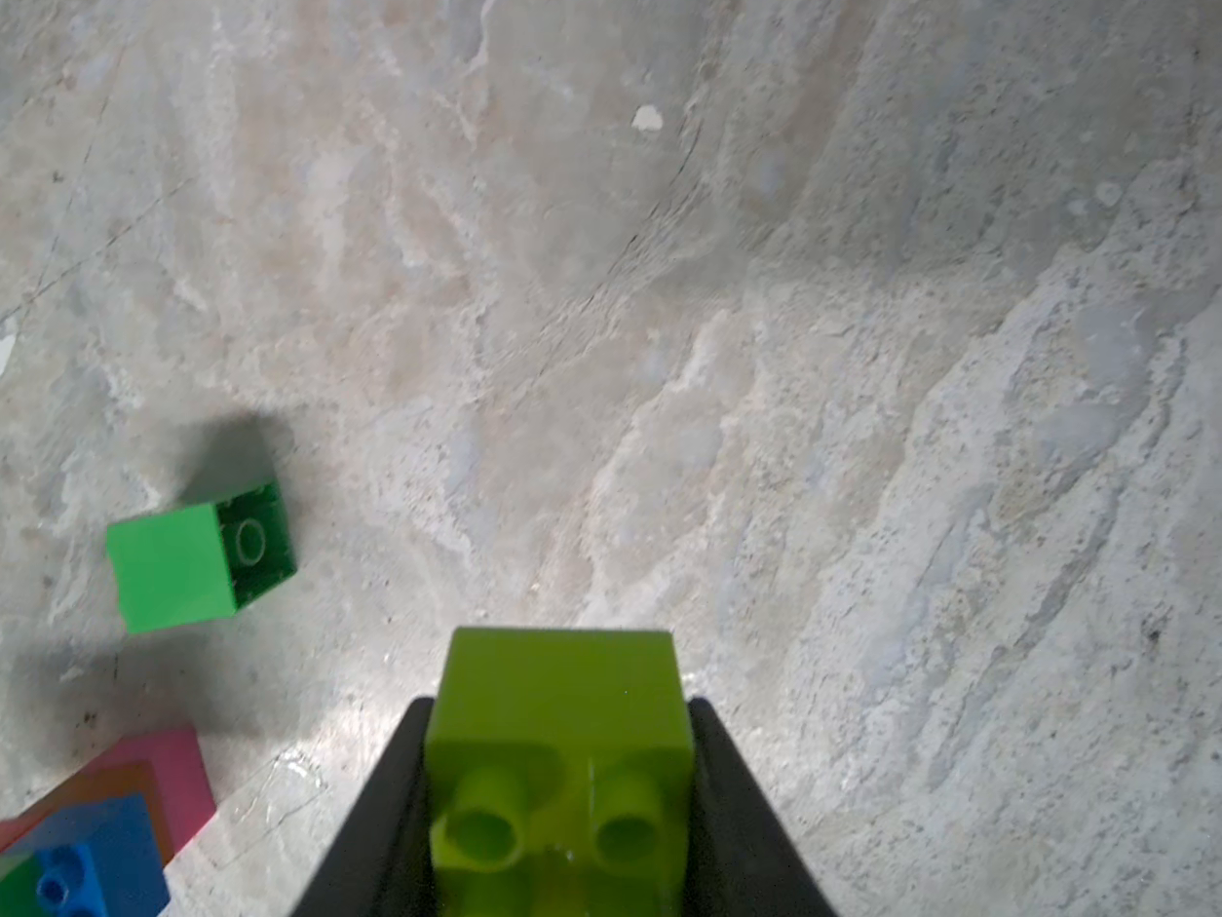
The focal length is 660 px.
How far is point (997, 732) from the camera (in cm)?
18.7
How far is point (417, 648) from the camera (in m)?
0.218
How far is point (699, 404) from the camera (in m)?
0.199
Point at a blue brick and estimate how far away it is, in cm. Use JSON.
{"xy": [102, 889], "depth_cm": 17.5}
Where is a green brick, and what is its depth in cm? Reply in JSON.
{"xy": [557, 743], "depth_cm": 7.4}
